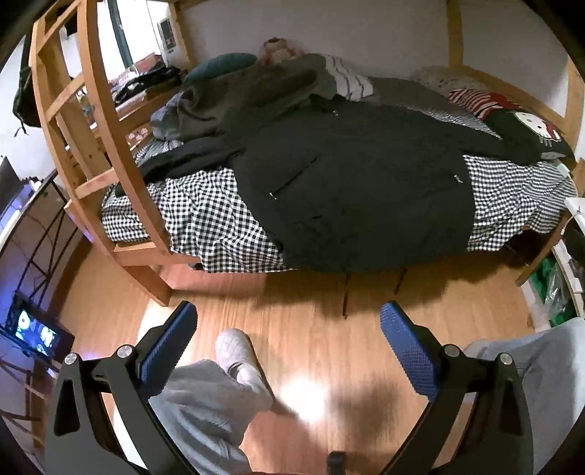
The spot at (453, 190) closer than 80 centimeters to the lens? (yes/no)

yes

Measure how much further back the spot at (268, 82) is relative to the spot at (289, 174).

22.0 centimeters

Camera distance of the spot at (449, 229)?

40.0 centimeters

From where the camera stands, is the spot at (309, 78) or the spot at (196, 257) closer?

the spot at (196, 257)

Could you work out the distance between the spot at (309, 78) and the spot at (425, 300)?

94.9 centimeters

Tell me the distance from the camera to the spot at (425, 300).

70.1 centimeters

